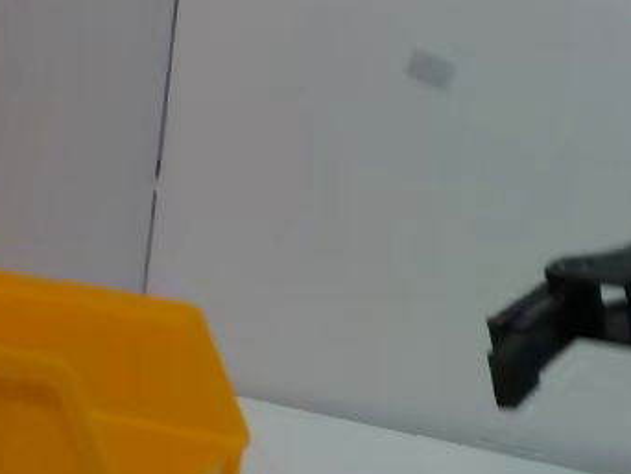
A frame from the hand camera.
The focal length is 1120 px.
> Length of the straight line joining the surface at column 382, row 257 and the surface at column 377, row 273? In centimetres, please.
approximately 1.3 centimetres
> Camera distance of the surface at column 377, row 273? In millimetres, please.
approximately 827 millimetres
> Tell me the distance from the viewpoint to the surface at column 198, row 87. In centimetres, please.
approximately 85.7 centimetres
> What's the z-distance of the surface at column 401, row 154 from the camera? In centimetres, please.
approximately 81.5 centimetres
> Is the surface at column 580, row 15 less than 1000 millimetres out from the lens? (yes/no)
yes
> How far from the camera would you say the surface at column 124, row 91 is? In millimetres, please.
approximately 812 millimetres
